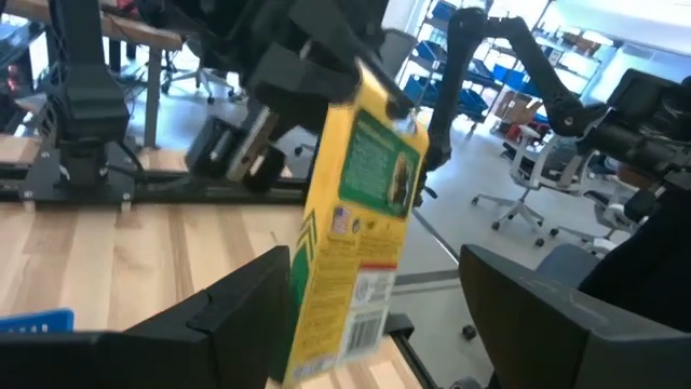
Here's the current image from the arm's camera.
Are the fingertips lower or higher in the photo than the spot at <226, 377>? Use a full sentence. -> The fingertips are higher in the photo.
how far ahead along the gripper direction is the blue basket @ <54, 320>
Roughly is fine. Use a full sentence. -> In the gripper's forward direction, the gap from the tips to the blue basket @ <54, 320> measures 14 cm.
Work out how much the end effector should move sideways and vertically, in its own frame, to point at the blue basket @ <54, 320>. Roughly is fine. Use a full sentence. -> Aligning the claw with the blue basket @ <54, 320> in the end effector's frame takes 26 cm left and 14 cm down.
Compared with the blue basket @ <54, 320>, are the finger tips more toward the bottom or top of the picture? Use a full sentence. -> The finger tips are closer to the top edge than the blue basket @ <54, 320>.
